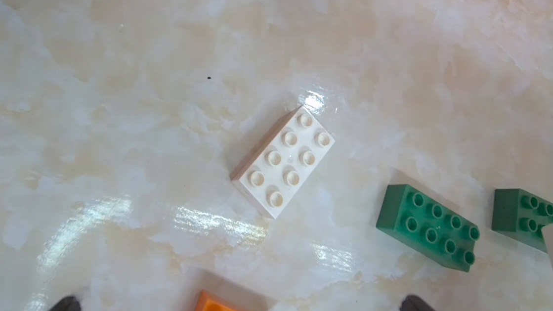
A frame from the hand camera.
Q1. Compute the norm of the vector from the dark green two-by-four brick at [415, 219] to the white two-by-four brick at [273, 171]. Report lengths in centimetres. Number only.
A1. 10.0

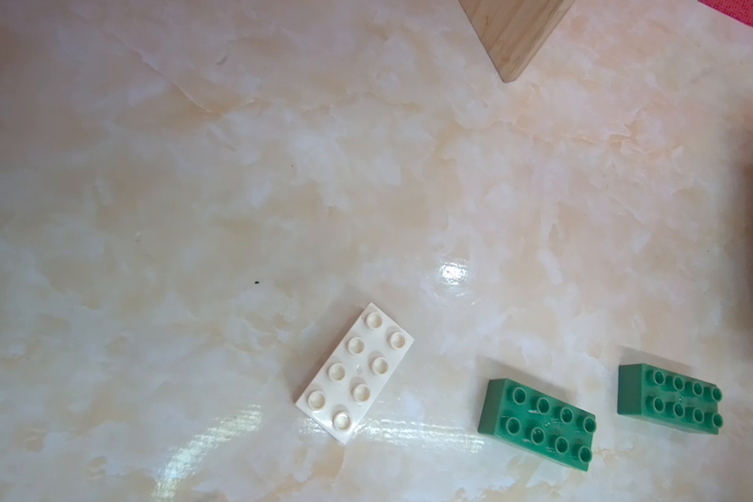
Q2. Compute the norm of the vector from the white two-by-four brick at [341, 393] to the dark green two-by-four brick at [534, 421]. Report lengths in centimetres. Number only.
A2. 11.4

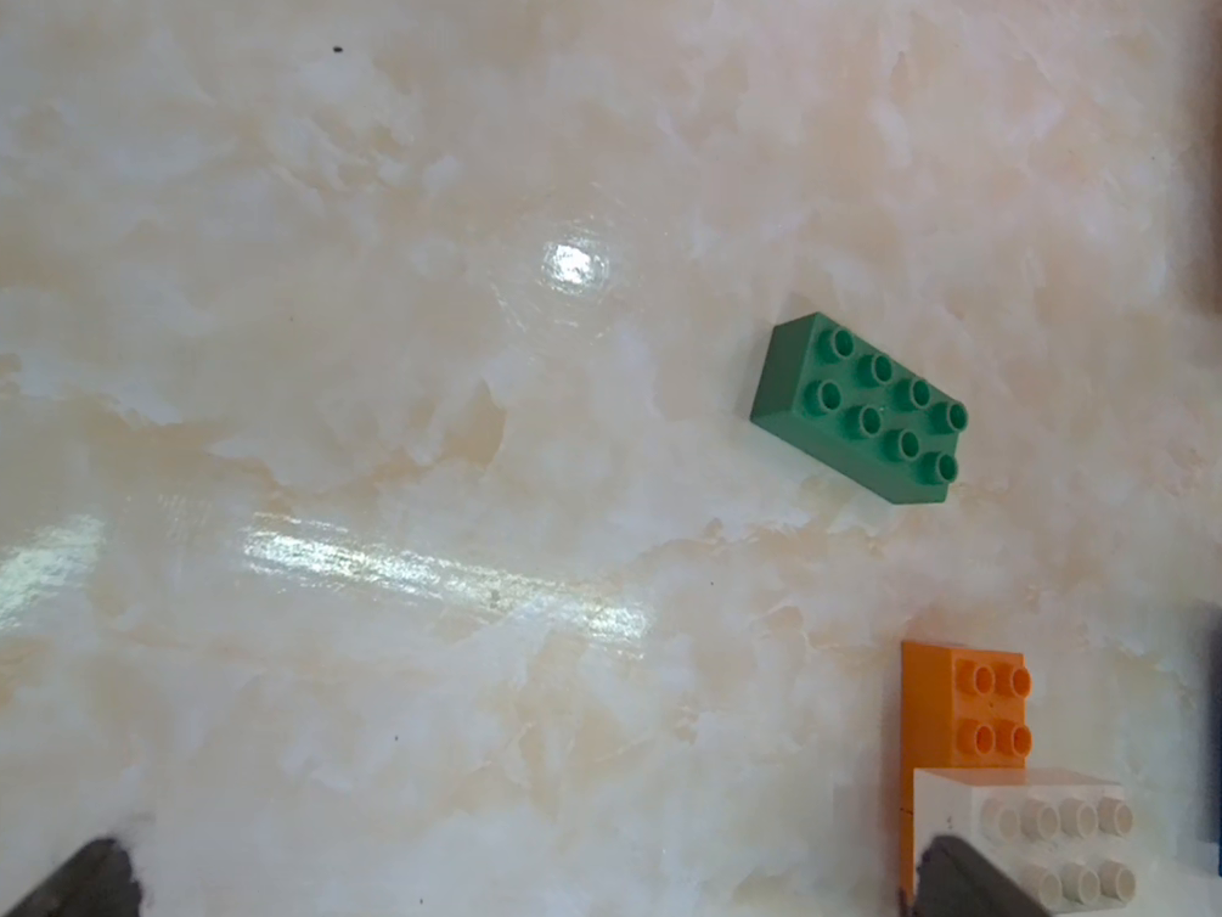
Q3. Compute the norm of the vector from the white lego brick at [1045, 820] to the green brick at [850, 405]. Report lengths in centimetres. Number only.
A3. 11.6

